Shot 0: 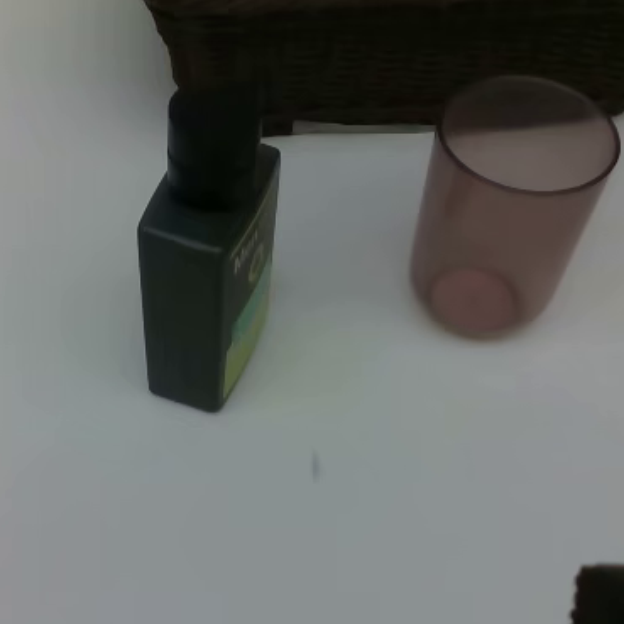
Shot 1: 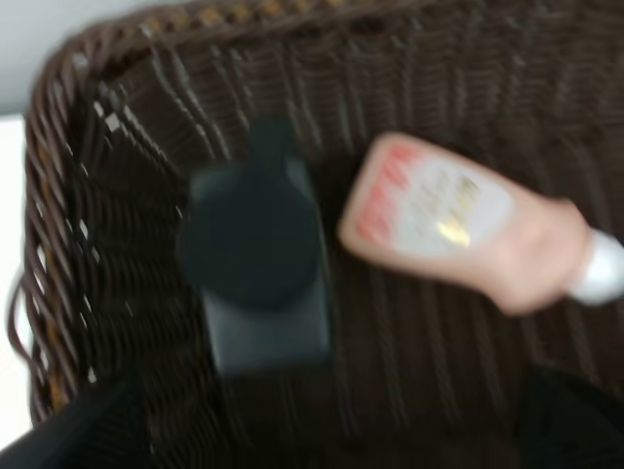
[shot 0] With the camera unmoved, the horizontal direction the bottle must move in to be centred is right.
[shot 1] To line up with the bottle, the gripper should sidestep right.
